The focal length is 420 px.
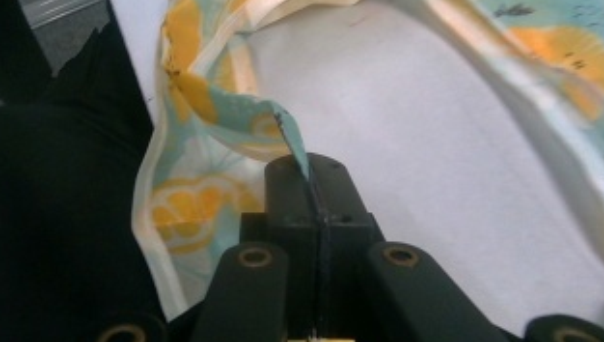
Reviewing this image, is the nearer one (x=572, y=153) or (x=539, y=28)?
(x=572, y=153)

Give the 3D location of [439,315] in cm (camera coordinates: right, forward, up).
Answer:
(1.9, 6.0, -2.0)

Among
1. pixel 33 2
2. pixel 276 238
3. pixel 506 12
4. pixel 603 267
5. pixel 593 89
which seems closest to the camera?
pixel 276 238

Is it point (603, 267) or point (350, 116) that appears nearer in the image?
point (603, 267)

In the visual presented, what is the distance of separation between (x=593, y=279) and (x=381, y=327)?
96 millimetres

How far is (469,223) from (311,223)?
7.9cm

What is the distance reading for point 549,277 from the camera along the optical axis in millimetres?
133

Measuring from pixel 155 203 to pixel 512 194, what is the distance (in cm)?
11.7

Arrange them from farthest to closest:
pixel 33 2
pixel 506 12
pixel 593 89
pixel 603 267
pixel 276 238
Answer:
pixel 33 2, pixel 506 12, pixel 593 89, pixel 603 267, pixel 276 238

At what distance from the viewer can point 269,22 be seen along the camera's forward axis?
0.180m

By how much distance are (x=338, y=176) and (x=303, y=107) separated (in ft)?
0.219

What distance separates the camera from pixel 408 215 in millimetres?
144

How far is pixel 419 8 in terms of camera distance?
0.583 feet

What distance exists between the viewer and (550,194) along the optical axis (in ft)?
0.472

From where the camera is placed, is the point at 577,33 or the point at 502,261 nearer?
the point at 502,261

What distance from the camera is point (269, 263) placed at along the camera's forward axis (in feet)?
0.235

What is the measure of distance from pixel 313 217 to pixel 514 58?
12.0 centimetres

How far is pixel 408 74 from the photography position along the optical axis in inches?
6.59

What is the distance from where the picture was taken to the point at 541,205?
0.143 meters

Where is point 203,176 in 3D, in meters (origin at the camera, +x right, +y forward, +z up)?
(-0.033, 0.139, -0.002)

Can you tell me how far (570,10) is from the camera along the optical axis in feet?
0.565

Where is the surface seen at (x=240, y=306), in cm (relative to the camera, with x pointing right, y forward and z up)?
(-0.9, 6.0, -2.0)

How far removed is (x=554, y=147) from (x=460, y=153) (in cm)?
2.9
